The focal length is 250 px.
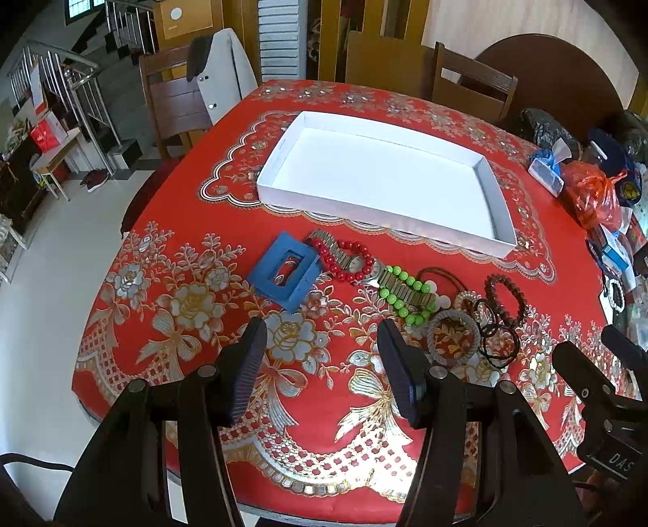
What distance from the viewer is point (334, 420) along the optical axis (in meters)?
0.182

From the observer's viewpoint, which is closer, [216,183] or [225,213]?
[225,213]

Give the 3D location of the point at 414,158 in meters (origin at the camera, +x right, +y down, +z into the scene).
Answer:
(0.154, -0.177, 0.366)

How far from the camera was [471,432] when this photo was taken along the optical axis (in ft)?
0.564

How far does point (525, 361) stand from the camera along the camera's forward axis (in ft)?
0.671

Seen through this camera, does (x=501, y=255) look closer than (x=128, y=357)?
No

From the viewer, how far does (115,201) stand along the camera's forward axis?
1.349 m

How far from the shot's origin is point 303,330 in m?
0.223

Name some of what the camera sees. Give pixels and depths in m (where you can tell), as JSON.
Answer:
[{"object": "green bead bracelet", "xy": [405, 296]}, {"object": "red bead bracelet", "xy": [344, 260]}, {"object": "brown bead bracelet", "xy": [506, 298]}, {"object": "grey woven bangle", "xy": [452, 339]}, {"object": "metal watch", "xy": [375, 272], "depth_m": 0.243}, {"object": "shallow white tray", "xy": [500, 211], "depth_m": 0.293}]

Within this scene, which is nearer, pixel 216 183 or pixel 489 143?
pixel 216 183

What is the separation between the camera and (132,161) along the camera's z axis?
5.001ft

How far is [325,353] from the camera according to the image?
0.213 metres

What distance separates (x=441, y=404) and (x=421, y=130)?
519 millimetres

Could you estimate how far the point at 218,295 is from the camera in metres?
0.235

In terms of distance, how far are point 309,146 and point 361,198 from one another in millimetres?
135

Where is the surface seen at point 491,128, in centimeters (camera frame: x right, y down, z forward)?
(48.8, -39.1, 51.1)

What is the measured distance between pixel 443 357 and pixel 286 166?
311 millimetres
